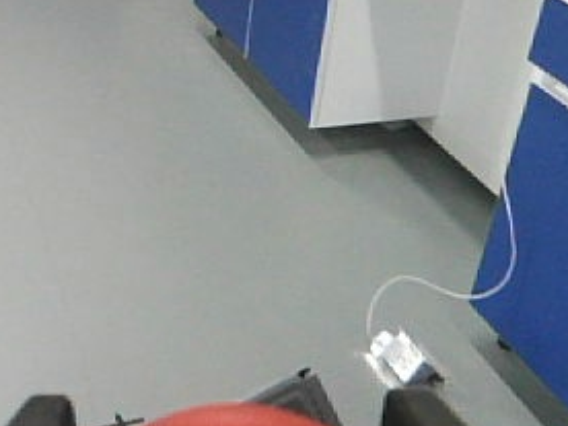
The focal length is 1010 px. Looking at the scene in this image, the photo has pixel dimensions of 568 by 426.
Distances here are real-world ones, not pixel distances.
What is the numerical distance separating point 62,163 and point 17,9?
35.72 inches

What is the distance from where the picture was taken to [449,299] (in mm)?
1946

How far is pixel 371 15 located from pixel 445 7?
181mm

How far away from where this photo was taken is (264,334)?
1784mm

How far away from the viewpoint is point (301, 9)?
2.312 m

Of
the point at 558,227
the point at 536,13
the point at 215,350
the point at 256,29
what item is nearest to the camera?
the point at 558,227

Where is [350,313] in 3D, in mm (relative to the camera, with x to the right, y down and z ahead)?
(122, 185, 1867)

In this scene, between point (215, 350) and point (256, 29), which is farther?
point (256, 29)

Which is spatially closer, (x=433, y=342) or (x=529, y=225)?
(x=529, y=225)

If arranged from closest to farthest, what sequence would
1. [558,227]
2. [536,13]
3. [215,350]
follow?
[558,227] < [215,350] < [536,13]

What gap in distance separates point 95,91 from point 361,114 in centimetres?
66.8

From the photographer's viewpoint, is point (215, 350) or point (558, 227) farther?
point (215, 350)

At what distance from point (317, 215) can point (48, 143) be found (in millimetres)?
633

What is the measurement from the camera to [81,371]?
1633 mm

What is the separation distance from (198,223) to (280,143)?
16.58 inches

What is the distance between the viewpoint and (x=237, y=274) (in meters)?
1.928

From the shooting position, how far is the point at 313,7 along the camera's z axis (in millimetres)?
2258

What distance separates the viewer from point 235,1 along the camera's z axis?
2637 millimetres

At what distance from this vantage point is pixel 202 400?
5.308 feet

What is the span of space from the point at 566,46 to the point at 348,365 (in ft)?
2.088

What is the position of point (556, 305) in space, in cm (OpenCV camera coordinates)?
(41.8, 14.3, 159.3)

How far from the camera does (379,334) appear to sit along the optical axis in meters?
1.793

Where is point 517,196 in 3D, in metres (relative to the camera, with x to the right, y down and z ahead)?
(0.372, -0.026, 1.645)
